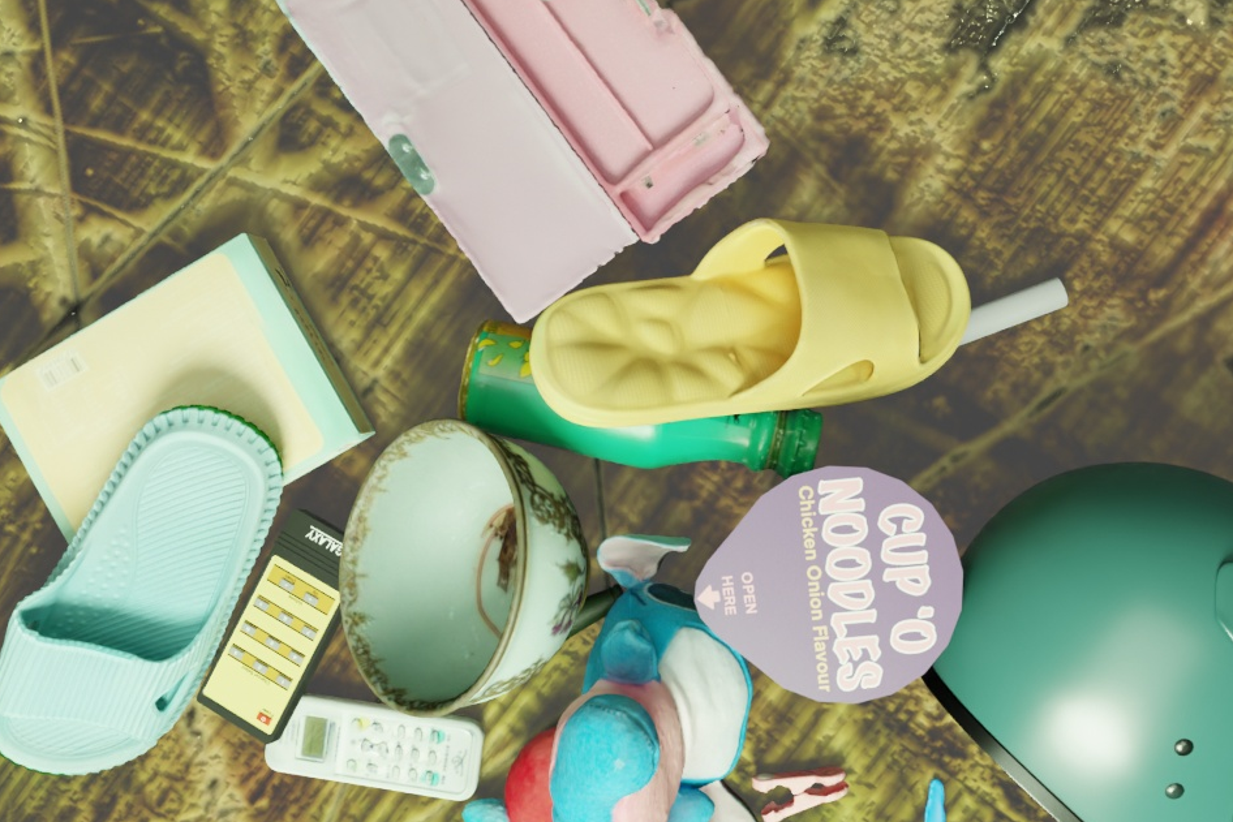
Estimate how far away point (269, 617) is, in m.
0.723
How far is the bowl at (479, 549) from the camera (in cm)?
67.5
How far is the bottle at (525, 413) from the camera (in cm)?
70.5
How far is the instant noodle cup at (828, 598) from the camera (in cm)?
67.2
